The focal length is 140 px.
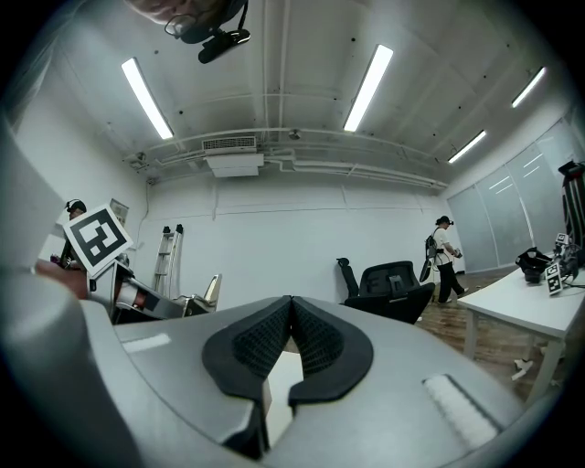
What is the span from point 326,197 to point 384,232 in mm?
3538

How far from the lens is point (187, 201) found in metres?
6.123

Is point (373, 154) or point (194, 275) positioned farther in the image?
point (373, 154)

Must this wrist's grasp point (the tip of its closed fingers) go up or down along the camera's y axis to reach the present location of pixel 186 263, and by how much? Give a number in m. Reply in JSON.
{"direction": "down", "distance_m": 1.413}

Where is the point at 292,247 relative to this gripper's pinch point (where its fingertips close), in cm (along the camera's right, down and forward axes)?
(17.0, 64.3, 573.7)

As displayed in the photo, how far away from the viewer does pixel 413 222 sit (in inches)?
265.99

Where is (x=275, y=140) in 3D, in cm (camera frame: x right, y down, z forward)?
(-63.8, -430.0, 587.8)

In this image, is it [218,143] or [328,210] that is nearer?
[218,143]

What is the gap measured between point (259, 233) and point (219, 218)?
2.032 m

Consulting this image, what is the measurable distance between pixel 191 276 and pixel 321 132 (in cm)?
912.1

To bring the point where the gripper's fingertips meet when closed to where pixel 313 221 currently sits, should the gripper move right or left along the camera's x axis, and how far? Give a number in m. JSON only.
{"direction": "right", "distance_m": 1.103}

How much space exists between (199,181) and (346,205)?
25.827 ft

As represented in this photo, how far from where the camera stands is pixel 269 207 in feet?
20.785

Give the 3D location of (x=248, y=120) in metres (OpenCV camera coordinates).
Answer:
(-1.725, -4.680, 4.819)

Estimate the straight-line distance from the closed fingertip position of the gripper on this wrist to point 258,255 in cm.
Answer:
577.4

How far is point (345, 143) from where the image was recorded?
660.8 cm

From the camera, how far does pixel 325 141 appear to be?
652.3 centimetres

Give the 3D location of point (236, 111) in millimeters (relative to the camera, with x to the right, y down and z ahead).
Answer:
(-2131, -4811, 4386)

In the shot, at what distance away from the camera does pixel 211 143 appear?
4.443 metres

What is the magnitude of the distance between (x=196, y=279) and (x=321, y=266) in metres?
5.375

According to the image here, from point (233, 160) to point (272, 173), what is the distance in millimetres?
2262

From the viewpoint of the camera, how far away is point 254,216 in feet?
20.184

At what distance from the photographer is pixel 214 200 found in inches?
245.48

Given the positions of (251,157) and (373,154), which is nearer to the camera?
(251,157)

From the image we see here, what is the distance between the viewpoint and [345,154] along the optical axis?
6.880 m
